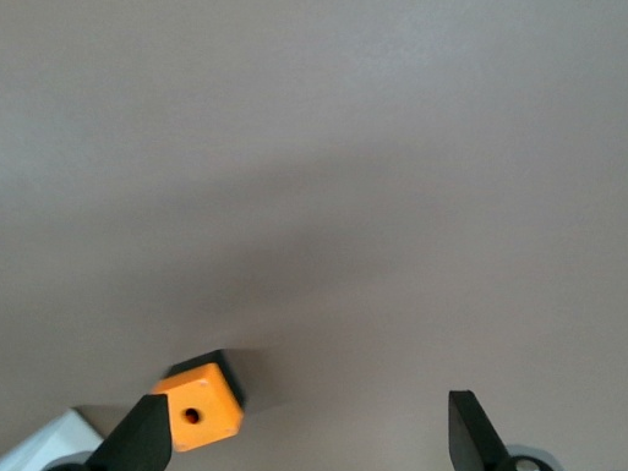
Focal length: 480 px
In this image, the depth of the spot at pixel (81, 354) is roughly 59.2 cm.
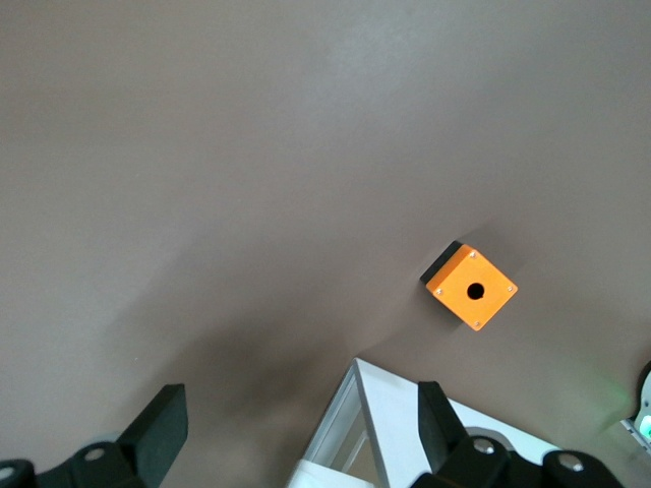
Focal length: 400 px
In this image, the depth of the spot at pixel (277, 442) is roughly 56.8 cm.
